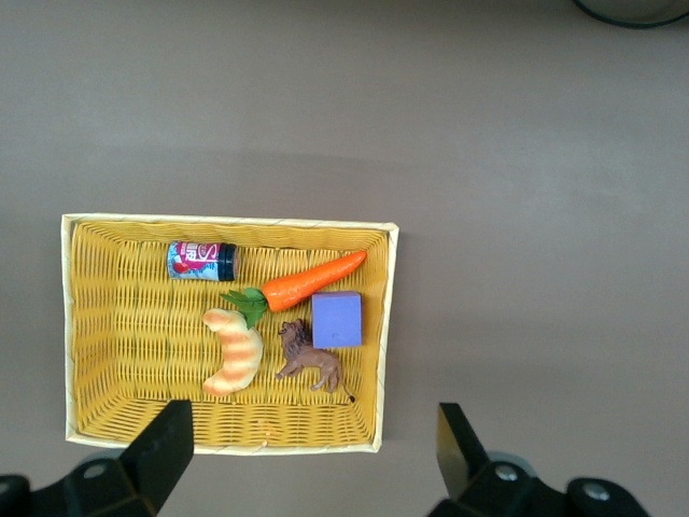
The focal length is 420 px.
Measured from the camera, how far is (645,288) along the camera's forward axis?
596mm

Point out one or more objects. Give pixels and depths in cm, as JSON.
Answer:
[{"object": "yellow basket", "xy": [72, 324], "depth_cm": 49.2}]

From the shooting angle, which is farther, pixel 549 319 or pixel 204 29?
pixel 549 319

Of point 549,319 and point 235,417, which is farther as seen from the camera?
point 549,319

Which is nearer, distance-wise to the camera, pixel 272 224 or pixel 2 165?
pixel 272 224

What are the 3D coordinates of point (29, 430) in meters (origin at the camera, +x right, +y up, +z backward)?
(-0.428, -0.229, -0.556)

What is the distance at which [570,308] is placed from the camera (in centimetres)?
59.2

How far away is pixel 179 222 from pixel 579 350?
0.57m

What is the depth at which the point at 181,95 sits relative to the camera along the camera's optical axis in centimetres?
52.7

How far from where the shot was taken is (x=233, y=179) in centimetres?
54.2

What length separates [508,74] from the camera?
554 mm

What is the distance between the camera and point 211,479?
0.58 m

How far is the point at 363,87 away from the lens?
0.54 m

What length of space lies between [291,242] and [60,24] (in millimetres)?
390

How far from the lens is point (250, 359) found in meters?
0.53

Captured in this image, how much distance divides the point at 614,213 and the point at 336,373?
1.468 feet

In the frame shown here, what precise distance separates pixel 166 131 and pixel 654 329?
2.406 ft

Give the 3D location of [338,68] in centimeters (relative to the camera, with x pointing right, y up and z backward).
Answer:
(-1.1, 24.8, -53.8)
